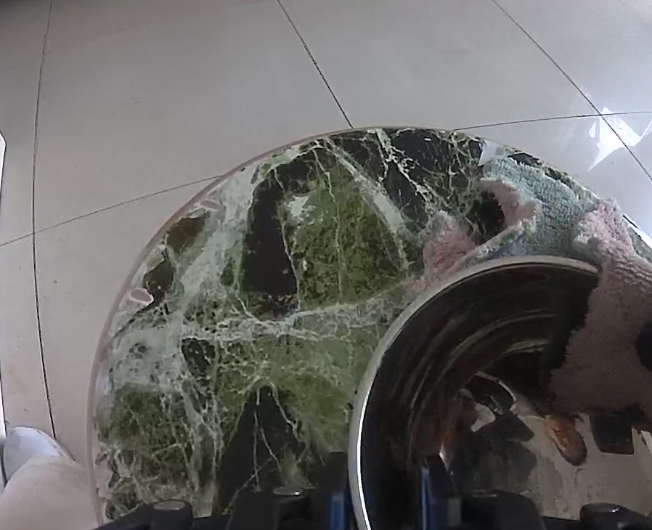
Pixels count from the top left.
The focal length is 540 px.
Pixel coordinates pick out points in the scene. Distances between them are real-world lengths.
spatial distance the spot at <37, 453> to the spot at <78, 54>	38.2 inches
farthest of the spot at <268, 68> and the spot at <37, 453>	the spot at <268, 68>
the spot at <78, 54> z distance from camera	46.5 inches
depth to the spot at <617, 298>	5.7 inches
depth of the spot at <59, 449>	26.3 inches
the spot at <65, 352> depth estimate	29.8 inches
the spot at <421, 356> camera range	5.6 inches
